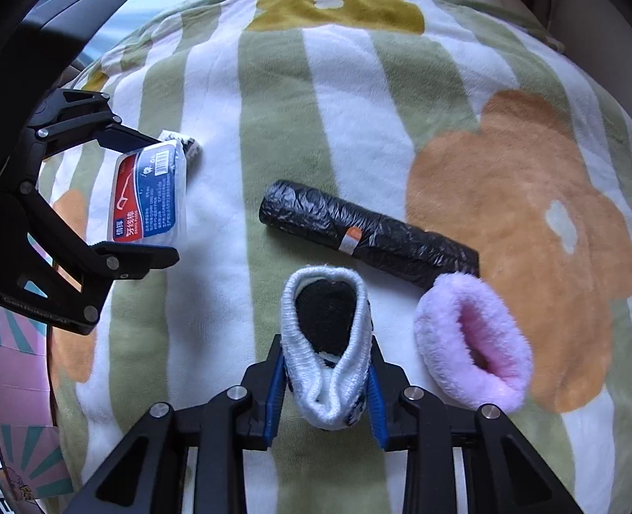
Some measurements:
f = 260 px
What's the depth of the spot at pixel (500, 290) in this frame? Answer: 13.6 cm
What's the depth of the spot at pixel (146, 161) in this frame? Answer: 12.7 cm
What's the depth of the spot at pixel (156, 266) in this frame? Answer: 11.2 cm
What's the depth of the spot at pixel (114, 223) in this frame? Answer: 11.7 cm
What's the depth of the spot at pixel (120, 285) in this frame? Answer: 17.7 cm
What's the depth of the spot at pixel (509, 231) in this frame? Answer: 14.6 cm
